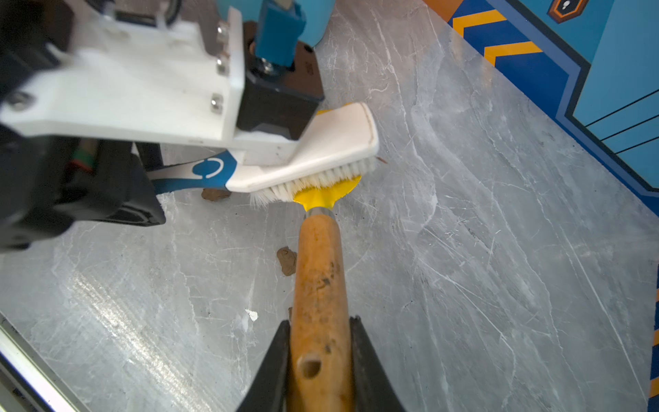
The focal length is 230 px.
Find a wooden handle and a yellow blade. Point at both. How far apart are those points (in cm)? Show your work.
Wooden handle: pixel (321, 389), depth ≈ 6.1 cm
Yellow blade: pixel (312, 198), depth ≈ 13.8 cm
Difference in the image plane ≈ 4.9 cm
Depth difference = 13.8 - 6.1 = 7.7 cm
Straight-line distance = √(difference in the image plane² + depth difference²) = √(4.9² + 7.7²) = 9.1 cm
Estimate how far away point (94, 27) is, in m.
0.075
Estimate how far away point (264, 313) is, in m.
0.231
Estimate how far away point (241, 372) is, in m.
0.212
